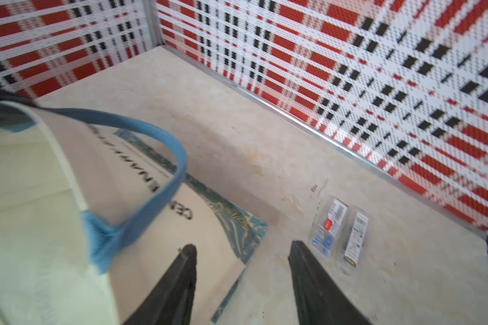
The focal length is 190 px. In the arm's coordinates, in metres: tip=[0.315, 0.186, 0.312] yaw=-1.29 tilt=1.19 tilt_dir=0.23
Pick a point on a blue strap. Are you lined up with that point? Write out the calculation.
Blue strap: at (108, 238)
Going straight down, the gripper lands at: (216, 312)
Gap right in the picture ≈ -0.082 m
Gap up in the picture ≈ 0.018 m
Picture right, in the arm's axes = (cos(yaw), sin(yaw)) = (cos(-1.29), sin(-1.29)) = (0.277, -0.961)
Picture up, in the arm's axes = (-sin(yaw), cos(yaw)) = (0.961, 0.277)
Move = gap right × picture right + gap up × picture up = -0.082 × (0.277, -0.961) + 0.018 × (0.961, 0.277) = (-0.005, 0.084) m
Goal = tip + move = (0.315, 0.186) + (-0.005, 0.084) = (0.310, 0.270) m
Distance to move = √((-0.005)² + 0.084²) = 0.084 m
Lined up (within 0.02 m)? 0.084 ≥ 0.02, so no
